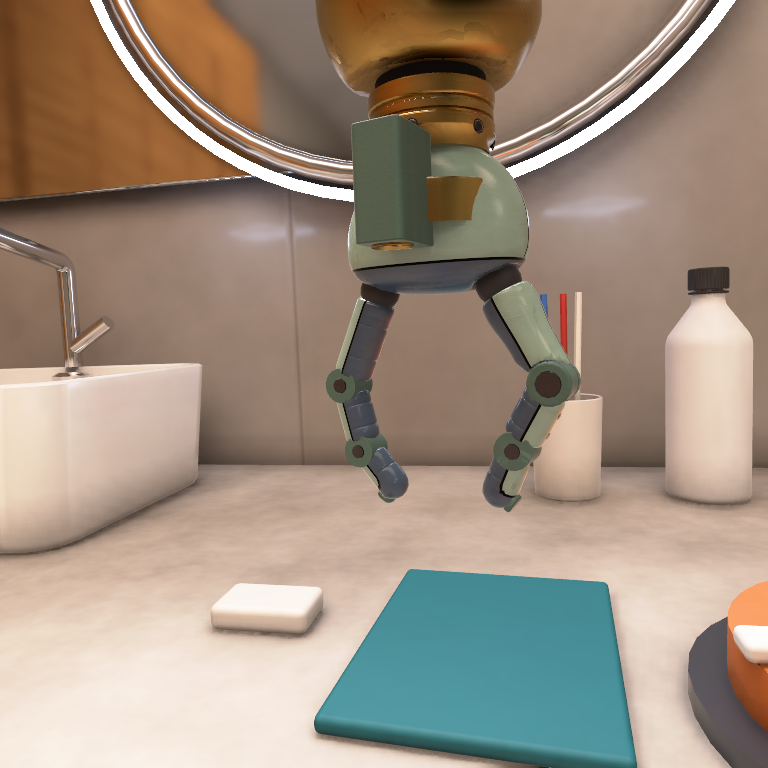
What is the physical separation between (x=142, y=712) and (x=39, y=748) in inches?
1.53

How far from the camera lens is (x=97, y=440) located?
1.704 ft

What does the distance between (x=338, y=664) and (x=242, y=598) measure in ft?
0.25

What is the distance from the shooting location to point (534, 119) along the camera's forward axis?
679mm

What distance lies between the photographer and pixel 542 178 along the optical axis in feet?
2.24

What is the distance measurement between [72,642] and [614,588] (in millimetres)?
305

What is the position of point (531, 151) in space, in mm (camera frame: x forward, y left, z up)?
(655, -152, 239)

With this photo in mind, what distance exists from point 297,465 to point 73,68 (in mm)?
541

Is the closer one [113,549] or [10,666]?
[10,666]

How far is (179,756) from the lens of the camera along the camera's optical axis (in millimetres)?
242

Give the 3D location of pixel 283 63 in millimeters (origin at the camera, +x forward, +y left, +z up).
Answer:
(700, 111, 353)

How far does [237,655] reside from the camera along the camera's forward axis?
0.32 meters

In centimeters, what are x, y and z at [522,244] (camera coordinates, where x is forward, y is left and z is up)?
(17.8, -3.9, 3.9)

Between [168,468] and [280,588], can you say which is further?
[168,468]

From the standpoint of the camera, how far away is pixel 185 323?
78.5 centimetres

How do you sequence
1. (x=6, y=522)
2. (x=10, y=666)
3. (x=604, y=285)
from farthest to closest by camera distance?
(x=604, y=285)
(x=6, y=522)
(x=10, y=666)

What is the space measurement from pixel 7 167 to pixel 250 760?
0.80 m

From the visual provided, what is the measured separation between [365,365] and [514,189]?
2.77 inches

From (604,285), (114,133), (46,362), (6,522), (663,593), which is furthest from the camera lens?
(46,362)

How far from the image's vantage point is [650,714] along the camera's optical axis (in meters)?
0.26

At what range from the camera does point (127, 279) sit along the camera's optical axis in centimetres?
79.6

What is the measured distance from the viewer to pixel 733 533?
465mm

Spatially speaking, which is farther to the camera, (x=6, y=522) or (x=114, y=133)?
(x=114, y=133)
